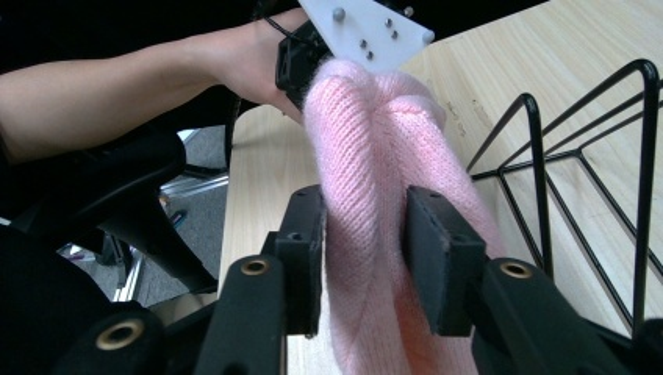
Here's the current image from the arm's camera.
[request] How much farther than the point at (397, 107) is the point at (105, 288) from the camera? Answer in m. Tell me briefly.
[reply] In this image, the point at (105, 288) is behind the point at (397, 107) by roughly 1.122 m.
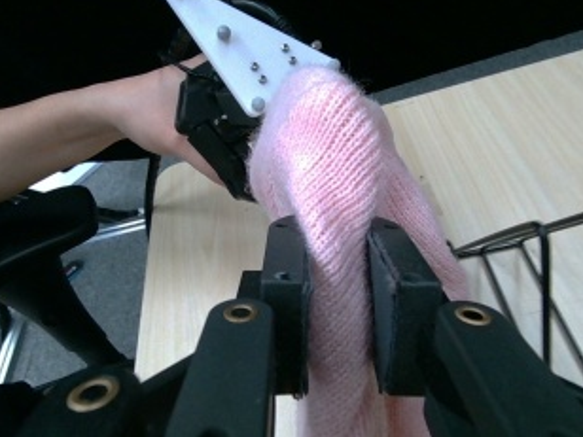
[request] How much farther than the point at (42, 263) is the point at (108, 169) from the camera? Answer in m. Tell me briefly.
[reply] In this image, the point at (108, 169) is behind the point at (42, 263) by roughly 1.157 m.
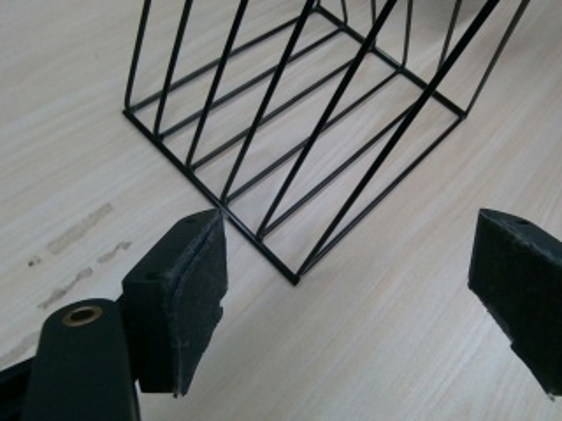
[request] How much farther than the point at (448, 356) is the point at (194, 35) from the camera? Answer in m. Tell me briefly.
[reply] In this image, the point at (194, 35) is behind the point at (448, 356) by roughly 0.101 m.
